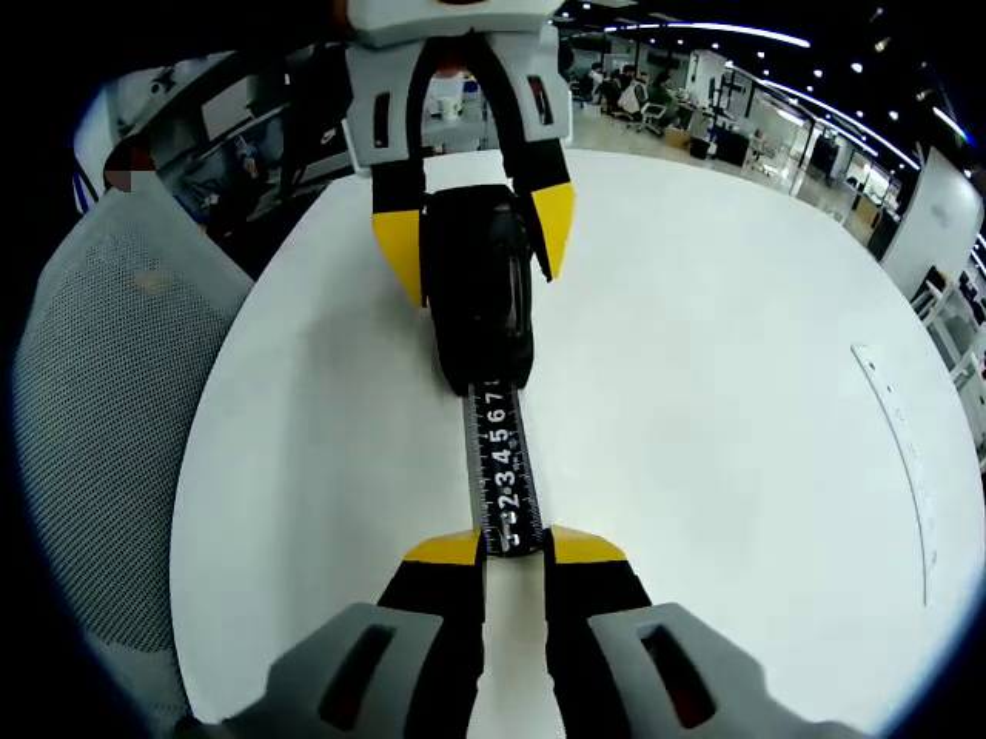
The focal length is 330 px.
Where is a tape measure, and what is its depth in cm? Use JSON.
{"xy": [501, 476], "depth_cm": 12.7}
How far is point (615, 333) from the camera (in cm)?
19.0
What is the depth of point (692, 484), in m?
0.13
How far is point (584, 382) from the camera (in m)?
0.17
